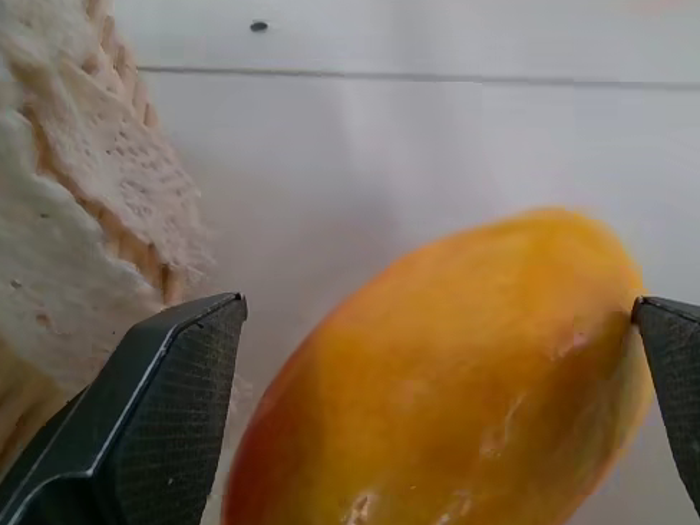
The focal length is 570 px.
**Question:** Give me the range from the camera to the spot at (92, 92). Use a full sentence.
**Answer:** Relative to the camera, the spot at (92, 92) sits at a depth of 97 millimeters.

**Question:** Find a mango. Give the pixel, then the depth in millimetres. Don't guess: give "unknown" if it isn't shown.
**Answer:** (439, 441), 78 millimeters

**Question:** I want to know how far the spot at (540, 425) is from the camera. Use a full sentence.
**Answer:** The spot at (540, 425) has a depth from the camera of 82 millimeters.

